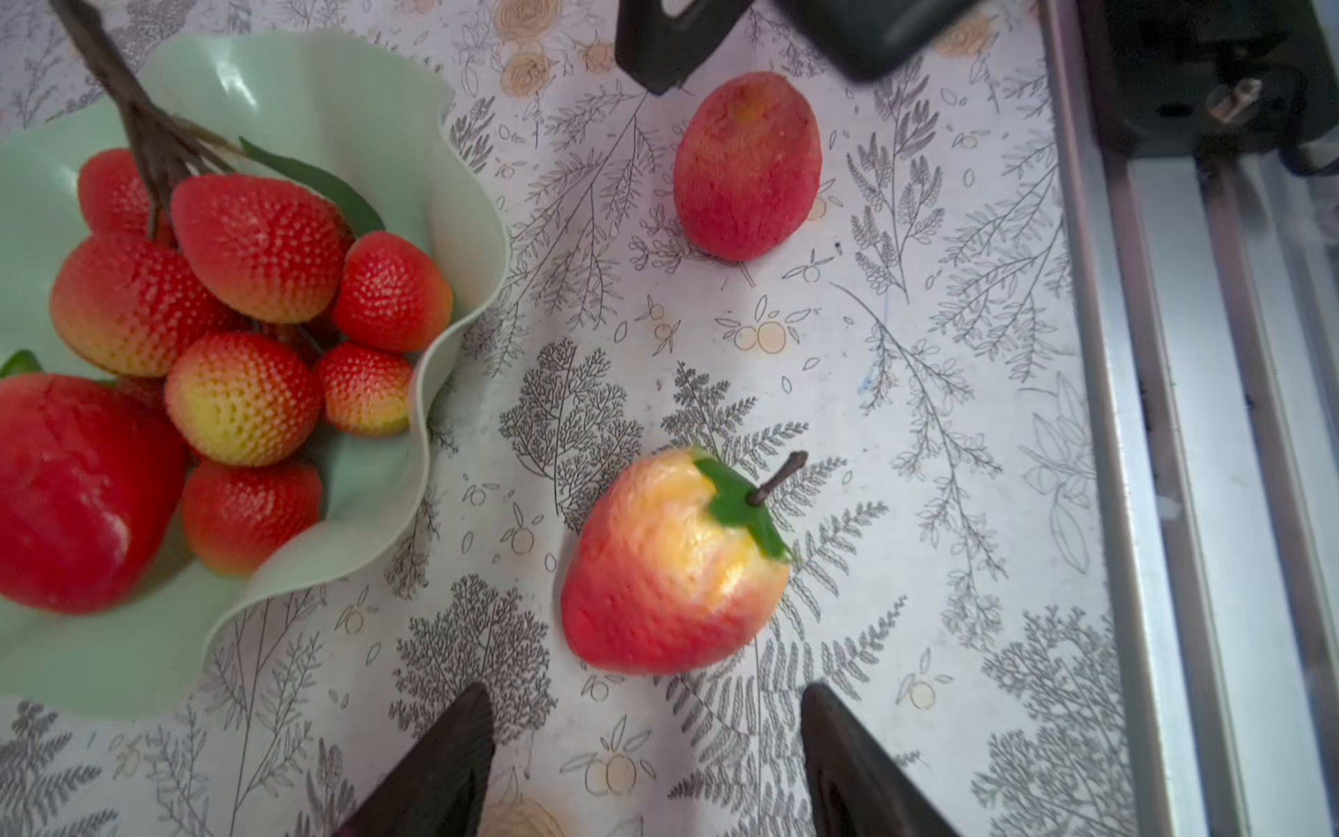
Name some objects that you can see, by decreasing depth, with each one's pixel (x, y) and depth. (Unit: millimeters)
red yellow strawberry: [367, 390]; 165 mm
red oval fruit: [392, 296]; 157 mm
red oval fruit: [234, 519]; 153 mm
red oval fruit: [113, 197]; 153 mm
red yellow strawberry: [238, 399]; 137 mm
red yellow strawberry: [125, 303]; 134 mm
red yellow strawberry: [273, 250]; 131 mm
red yellow strawberry: [682, 562]; 119 mm

